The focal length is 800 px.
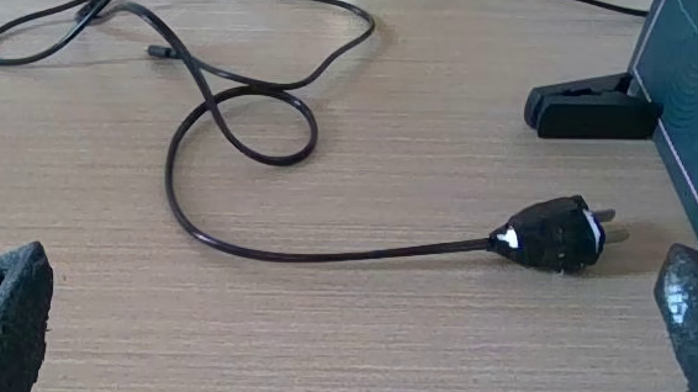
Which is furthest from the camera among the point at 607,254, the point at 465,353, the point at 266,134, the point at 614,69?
the point at 614,69

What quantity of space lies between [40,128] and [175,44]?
0.091 meters

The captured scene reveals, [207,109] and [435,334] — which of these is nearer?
[435,334]

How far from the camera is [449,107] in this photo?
0.419 m

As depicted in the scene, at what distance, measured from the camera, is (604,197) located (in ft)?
1.221

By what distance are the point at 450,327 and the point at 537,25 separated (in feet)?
0.790

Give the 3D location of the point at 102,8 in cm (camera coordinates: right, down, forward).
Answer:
(-14.7, -11.1, 48.0)

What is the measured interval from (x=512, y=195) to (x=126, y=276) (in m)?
0.176

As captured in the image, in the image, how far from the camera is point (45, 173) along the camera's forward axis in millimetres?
366

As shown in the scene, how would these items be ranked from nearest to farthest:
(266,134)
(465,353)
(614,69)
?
(465,353) < (266,134) < (614,69)

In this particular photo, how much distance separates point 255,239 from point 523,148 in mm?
142

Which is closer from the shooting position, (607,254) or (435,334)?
(435,334)

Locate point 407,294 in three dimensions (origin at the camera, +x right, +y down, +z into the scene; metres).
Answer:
(0.023, 0.040, 0.319)

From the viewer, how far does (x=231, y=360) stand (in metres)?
0.289

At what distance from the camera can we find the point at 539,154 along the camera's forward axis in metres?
0.393

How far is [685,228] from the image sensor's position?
36.0cm

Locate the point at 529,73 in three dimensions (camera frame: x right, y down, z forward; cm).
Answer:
(9.6, -6.5, 44.6)

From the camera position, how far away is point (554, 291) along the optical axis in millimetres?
326

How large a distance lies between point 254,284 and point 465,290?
8.5 centimetres

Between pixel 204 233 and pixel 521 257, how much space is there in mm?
130

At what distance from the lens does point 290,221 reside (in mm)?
349

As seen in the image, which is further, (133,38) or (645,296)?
(133,38)

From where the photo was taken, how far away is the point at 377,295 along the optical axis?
31.9 cm
